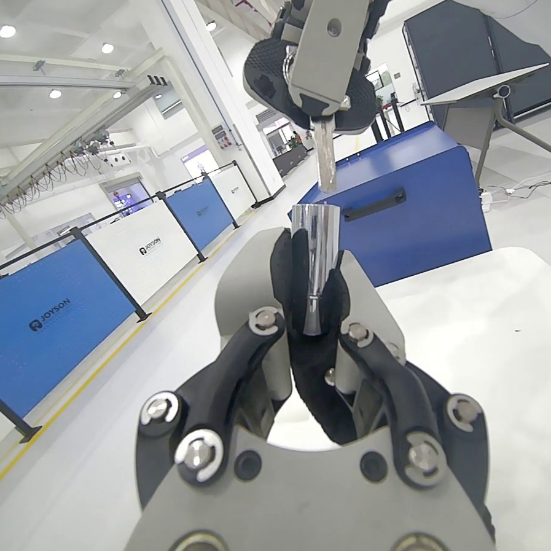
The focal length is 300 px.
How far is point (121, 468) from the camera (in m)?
1.360
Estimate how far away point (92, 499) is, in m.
1.252
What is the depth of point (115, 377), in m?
2.304
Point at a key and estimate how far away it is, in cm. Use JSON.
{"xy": [323, 158], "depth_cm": 12.1}
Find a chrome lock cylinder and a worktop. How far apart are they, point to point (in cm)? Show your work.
Chrome lock cylinder: pixel (313, 249), depth ≈ 11.7 cm
Worktop: pixel (521, 359), depth ≈ 35.9 cm
Difference in the image plane ≈ 29.1 cm
Depth difference = 35.9 - 11.7 = 24.2 cm
Straight-line distance = sqrt(difference in the image plane^2 + depth difference^2) = sqrt(29.1^2 + 24.2^2) = 37.8 cm
